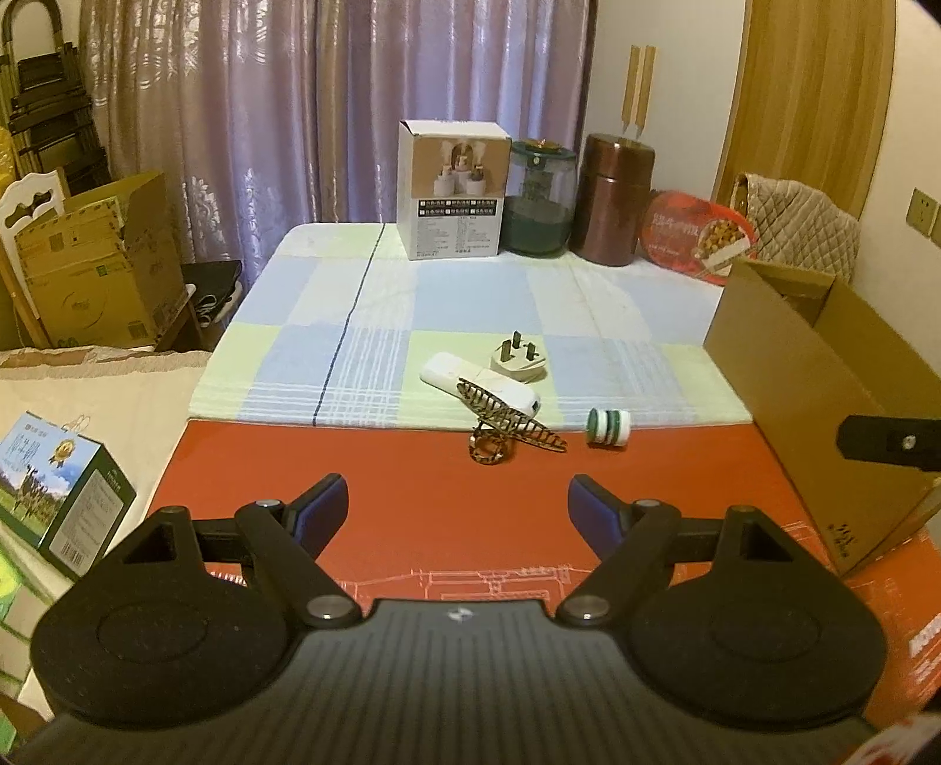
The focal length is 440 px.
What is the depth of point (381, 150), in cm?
134.5
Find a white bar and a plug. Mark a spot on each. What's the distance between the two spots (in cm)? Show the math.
White bar: at (450, 370), depth ≈ 41.7 cm
Plug: at (518, 362), depth ≈ 42.6 cm
Gap across the image ≈ 6.6 cm
Depth gap = 42.6 - 41.7 = 0.9 cm
Total distance = √(gap across the image² + depth gap²) = √(6.6² + 0.9²) = 6.7 cm
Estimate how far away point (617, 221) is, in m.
0.613
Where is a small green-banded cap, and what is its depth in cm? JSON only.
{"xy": [611, 428], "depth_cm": 36.1}
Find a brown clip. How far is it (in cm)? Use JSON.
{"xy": [509, 430], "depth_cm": 37.8}
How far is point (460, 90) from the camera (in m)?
1.231
